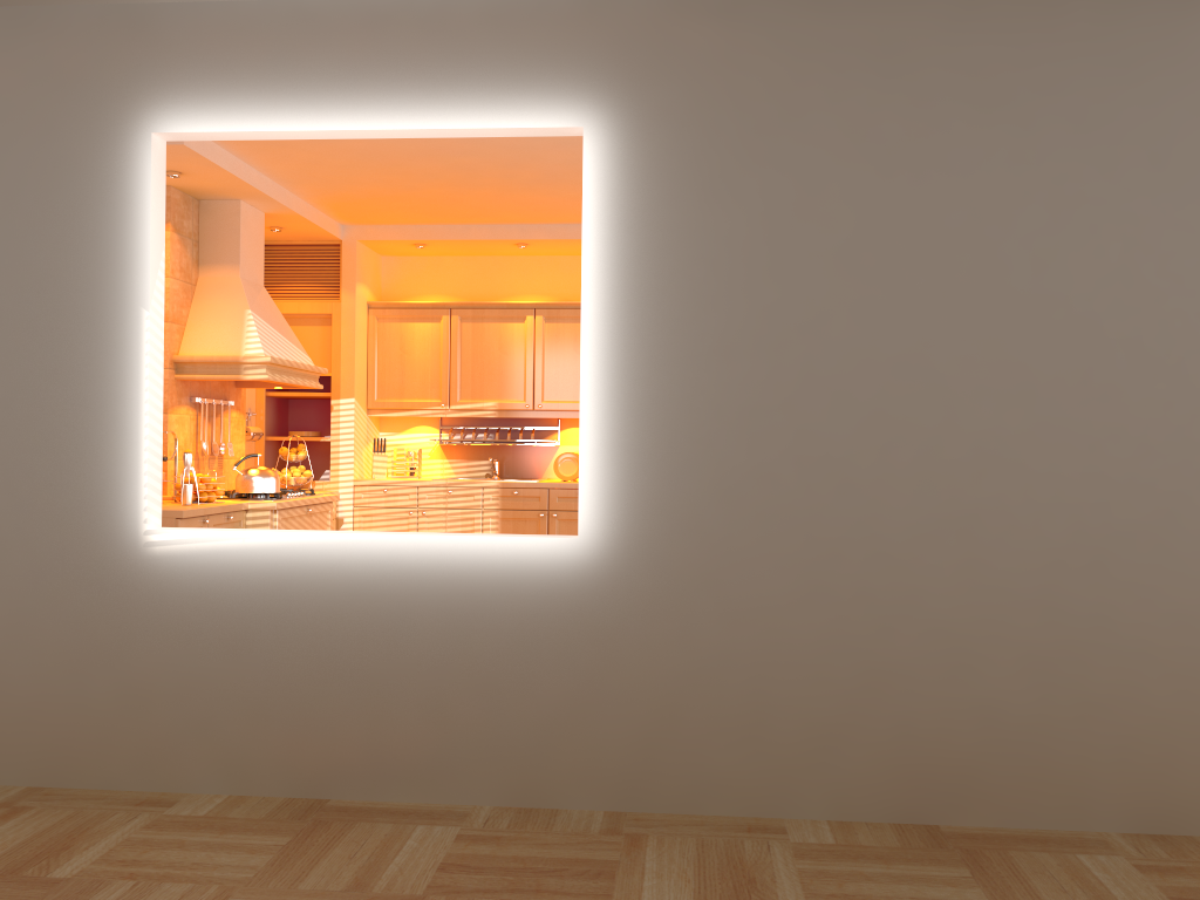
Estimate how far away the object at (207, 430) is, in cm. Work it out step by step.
Edge pixels: (207, 400), (208, 454)
Actual size ≈ 31.6 cm
Apparent size = √((208 - 207)² + (454 - 400)²) = 54 px
Focal length ≈ 1040 px
Distance from the camera = focal length · actual size / apparent size = 1040 · 31.6 / 54 = 608.6 cm
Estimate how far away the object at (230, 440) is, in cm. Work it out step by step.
Edge pixels: (229, 401), (231, 457)
Actual size ≈ 33.8 cm
Apparent size = √((231 - 229)² + (457 - 401)²) = 56 px
Distance from the camera = focal length · actual size / apparent size = 1040 · 33.8 / 56 = 627.7 cm
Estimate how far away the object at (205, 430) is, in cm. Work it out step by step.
Edge pixels: (205, 398), (206, 453)
Actual size ≈ 31.6 cm
Apparent size = √((206 - 205)² + (453 - 398)²) = 55 px
Distance from the camera = focal length · actual size / apparent size = 1040 · 31.6 / 55 = 597.5 cm
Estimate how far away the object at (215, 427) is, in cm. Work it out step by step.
Edge pixels: (215, 400), (216, 455)
Actual size ≈ 32.5 cm
Apparent size = √((216 - 215)² + (455 - 400)²) = 55 px
Distance from the camera = focal length · actual size / apparent size = 1040 · 32.5 / 55 = 614.5 cm
